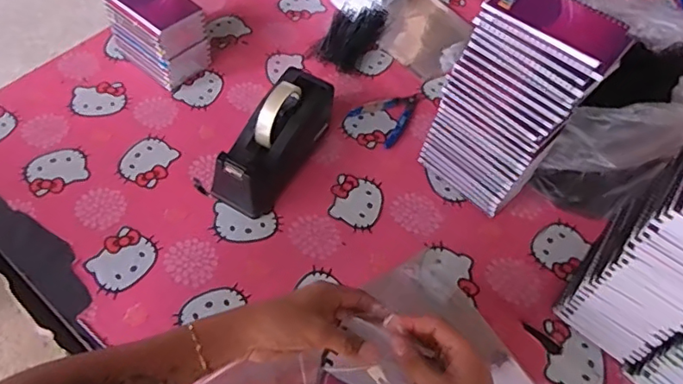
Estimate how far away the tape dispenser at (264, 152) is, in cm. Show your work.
Edge pixels: (318, 78), (228, 206)
True size across the line of sight ≈ 21.3 cm
Apparent size = √((318 − 228)² + (206 − 78)²) = 156 px
Focal length ≈ 550 px
Distance = focal length × true size / apparent size = 550 × 21.3 / 156 = 75.1 cm
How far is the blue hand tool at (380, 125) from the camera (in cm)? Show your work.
Edge pixels: (341, 124), (416, 108)
True size across the line of sight ≈ 11.8 cm
Apparent size = √((416 − 341)² + (124 − 108)²) = 77 px
Distance = focal length × true size / apparent size = 550 × 11.8 / 77 = 84.3 cm
